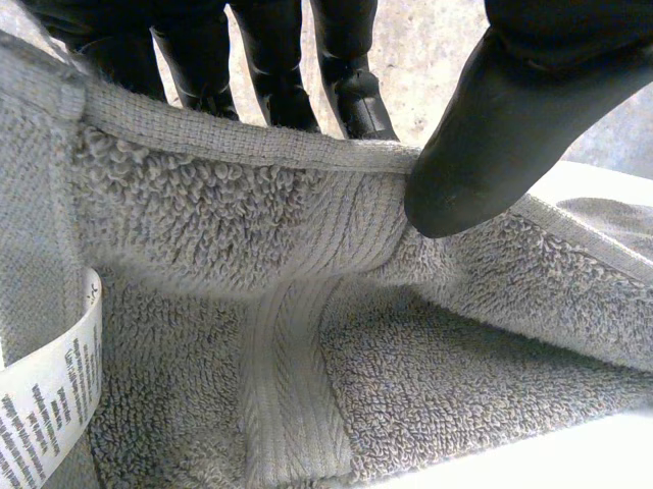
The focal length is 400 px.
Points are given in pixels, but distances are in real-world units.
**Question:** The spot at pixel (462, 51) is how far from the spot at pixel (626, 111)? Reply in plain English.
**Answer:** The Euclidean distance from the spot at pixel (626, 111) to the spot at pixel (462, 51) measures 53 centimeters.

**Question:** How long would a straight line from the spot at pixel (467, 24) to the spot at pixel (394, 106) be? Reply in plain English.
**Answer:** Taking depth into account, the spot at pixel (467, 24) and the spot at pixel (394, 106) are 19 centimeters apart.

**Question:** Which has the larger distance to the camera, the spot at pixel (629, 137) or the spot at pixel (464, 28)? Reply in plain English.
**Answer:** For the spot at pixel (629, 137) versus the spot at pixel (464, 28), the deeper object is the spot at pixel (629, 137).

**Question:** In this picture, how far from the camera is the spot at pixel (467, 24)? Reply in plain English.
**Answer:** The spot at pixel (467, 24) has a depth from the camera of 70 centimeters.

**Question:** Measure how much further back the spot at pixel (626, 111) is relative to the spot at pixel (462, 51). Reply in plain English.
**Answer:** The distance from the camera to the spot at pixel (626, 111) exceeds that to the spot at pixel (462, 51) by 23 centimeters.

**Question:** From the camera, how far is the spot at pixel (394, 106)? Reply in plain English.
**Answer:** The photo places the spot at pixel (394, 106) at a depth of 71 centimeters.

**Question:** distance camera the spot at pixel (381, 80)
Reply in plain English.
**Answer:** From the viewpoint of this photo, the spot at pixel (381, 80) is 68 centimeters away.

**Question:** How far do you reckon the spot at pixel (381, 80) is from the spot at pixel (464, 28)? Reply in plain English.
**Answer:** The spot at pixel (464, 28) lies at a distance from the spot at pixel (381, 80) of about 19 centimeters.

